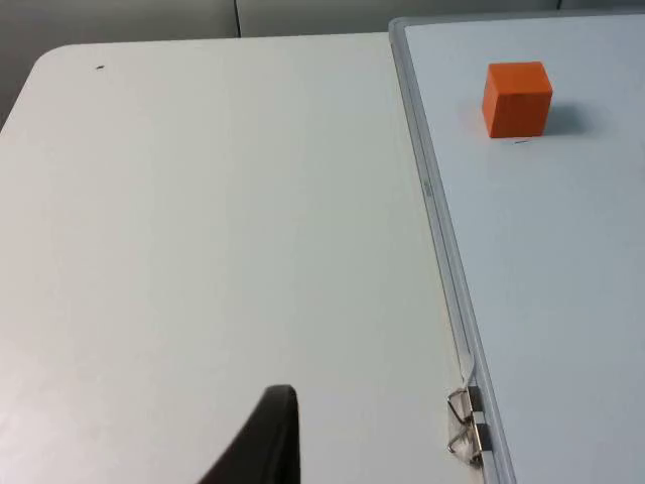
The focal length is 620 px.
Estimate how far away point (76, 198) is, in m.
0.574
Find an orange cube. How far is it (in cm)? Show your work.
Pixel: (518, 91)
Edges: (516, 62), (518, 137)
Size in the image = √((518 − 516)² + (137 − 62)²) = 75 px
Actual size ≈ 6.9 cm
Depth = focal length × actual size / size in the image = 620 × 6.9 / 75 = 57.0 cm
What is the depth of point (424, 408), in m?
0.424
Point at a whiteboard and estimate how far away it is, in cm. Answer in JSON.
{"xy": [545, 209], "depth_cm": 53.7}
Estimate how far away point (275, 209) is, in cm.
55.7
